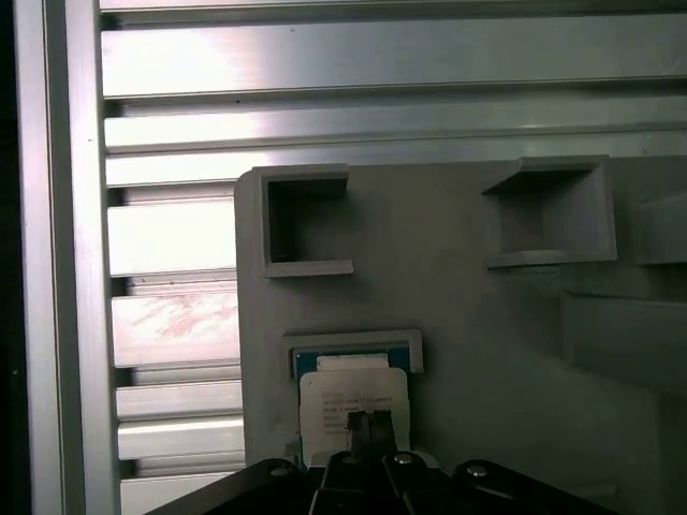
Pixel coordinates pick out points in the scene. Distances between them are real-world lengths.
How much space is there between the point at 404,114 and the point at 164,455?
0.611 ft

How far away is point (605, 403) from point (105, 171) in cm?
24.6

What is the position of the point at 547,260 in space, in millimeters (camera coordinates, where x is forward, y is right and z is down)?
(148, 72, -1)

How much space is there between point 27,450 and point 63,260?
8.5 centimetres

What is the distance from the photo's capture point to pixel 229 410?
7.34 inches

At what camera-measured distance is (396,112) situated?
194 mm

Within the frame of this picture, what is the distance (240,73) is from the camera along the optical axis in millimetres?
191

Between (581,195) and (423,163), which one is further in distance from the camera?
(423,163)

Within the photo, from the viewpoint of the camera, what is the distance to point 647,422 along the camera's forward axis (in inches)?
7.40

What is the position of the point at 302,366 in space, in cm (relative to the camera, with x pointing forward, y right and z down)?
(16.8, -1.6, 4.1)

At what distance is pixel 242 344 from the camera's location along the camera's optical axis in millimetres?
181

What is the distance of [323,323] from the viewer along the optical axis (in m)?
0.183

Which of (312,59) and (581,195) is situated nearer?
(581,195)

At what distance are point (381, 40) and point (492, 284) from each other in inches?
4.80

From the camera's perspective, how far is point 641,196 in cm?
19.0

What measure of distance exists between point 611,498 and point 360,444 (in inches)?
5.00

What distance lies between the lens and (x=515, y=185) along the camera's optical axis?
0.169 m

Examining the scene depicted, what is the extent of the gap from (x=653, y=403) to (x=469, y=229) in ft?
0.375

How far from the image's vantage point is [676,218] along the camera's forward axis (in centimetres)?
16.8

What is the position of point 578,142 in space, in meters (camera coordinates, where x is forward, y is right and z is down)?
(0.197, 0.110, -0.057)
